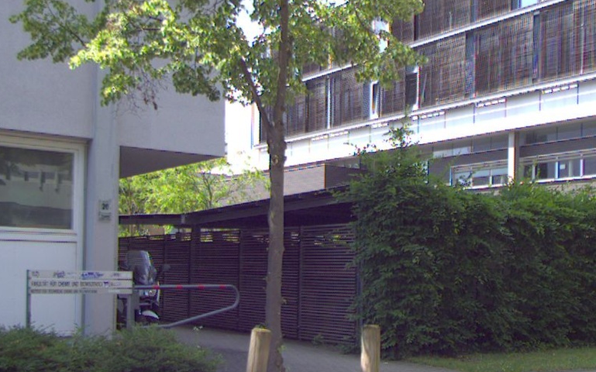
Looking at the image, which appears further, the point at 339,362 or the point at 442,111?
the point at 442,111

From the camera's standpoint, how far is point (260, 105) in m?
5.86

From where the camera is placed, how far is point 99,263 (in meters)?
10.4

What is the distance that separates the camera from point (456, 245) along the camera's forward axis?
39.9 ft

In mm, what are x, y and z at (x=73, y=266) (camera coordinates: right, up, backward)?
(-2661, -919, -8872)

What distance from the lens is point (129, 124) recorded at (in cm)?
1094

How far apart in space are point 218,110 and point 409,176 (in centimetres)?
319

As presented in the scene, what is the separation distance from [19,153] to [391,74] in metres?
7.13

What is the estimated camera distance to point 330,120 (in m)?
45.1

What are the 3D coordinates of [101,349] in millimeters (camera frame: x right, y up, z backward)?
(-2175, -1733, -8227)

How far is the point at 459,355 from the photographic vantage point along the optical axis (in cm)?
1140

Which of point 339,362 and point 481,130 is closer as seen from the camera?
point 339,362

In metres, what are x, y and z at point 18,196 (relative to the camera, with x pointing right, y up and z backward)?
(-3.89, -0.14, -10.49)

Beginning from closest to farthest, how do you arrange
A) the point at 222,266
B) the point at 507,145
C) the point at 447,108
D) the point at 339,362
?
the point at 339,362
the point at 222,266
the point at 507,145
the point at 447,108

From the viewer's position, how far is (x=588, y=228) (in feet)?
47.2

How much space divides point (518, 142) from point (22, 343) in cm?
3093

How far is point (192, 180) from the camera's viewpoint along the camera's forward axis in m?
34.7

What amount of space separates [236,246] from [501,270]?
5376 mm

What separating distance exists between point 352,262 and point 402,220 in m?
1.51

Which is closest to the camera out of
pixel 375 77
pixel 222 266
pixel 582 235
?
pixel 375 77

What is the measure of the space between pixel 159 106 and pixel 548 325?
787 centimetres

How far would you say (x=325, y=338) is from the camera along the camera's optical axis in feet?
43.7

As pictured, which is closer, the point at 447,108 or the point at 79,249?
the point at 79,249
